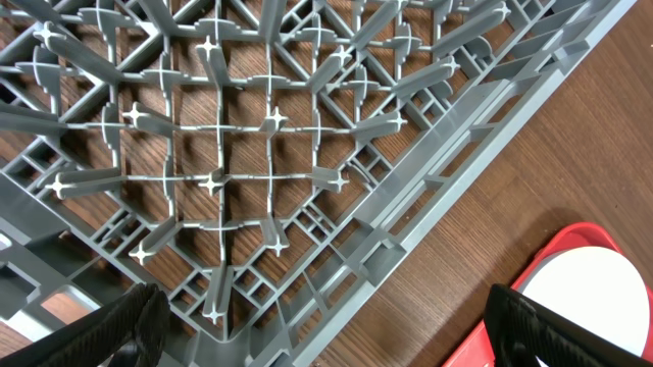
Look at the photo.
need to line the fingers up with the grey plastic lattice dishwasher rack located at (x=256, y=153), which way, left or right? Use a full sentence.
With respect to the fingers, the grey plastic lattice dishwasher rack located at (x=256, y=153) is located on the left.

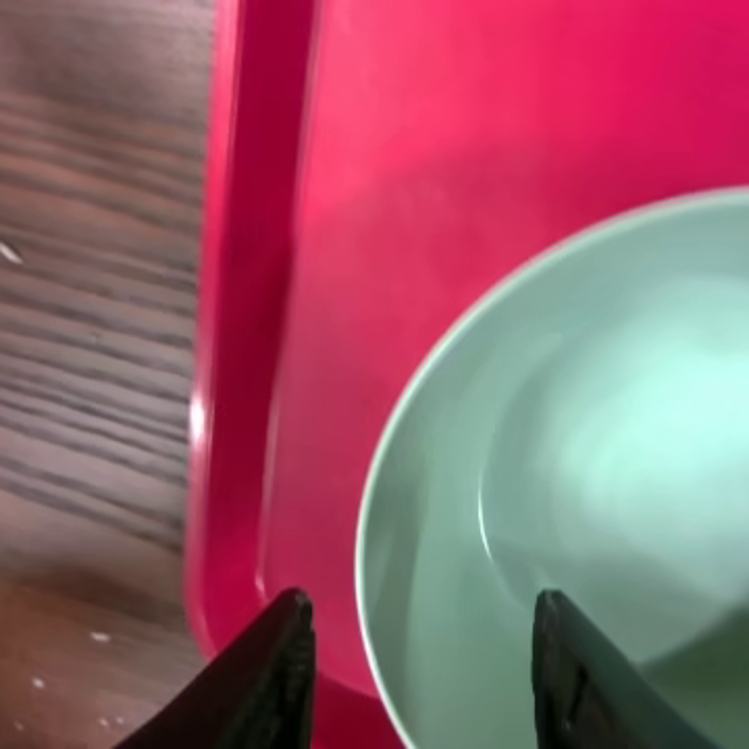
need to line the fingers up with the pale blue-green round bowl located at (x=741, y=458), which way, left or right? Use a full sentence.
With respect to the fingers, the pale blue-green round bowl located at (x=741, y=458) is located on the right.

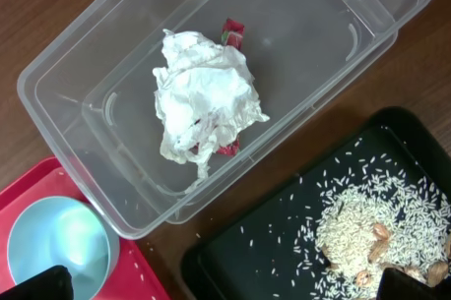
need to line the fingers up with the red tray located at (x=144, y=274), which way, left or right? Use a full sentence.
With respect to the fingers, the red tray located at (x=144, y=274) is located on the left.

